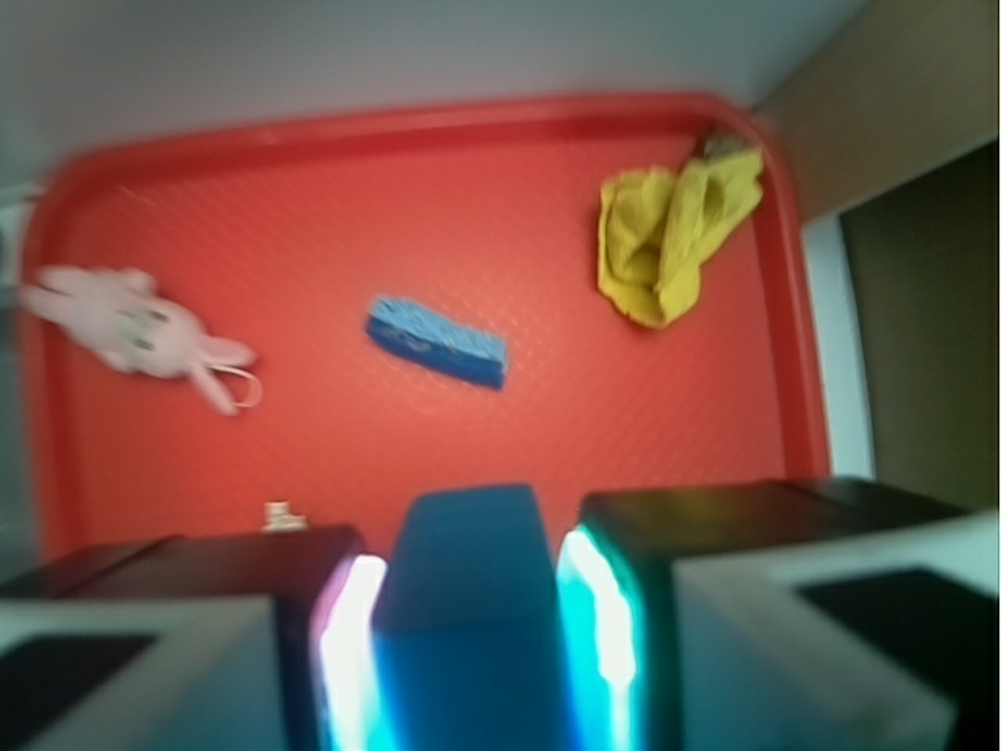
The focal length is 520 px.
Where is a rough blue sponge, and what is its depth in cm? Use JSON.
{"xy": [437, 341], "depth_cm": 26.5}
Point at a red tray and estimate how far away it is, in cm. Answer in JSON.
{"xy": [391, 122], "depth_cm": 27.0}
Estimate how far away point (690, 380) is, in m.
0.287
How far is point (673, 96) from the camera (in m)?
0.274
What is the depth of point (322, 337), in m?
0.276
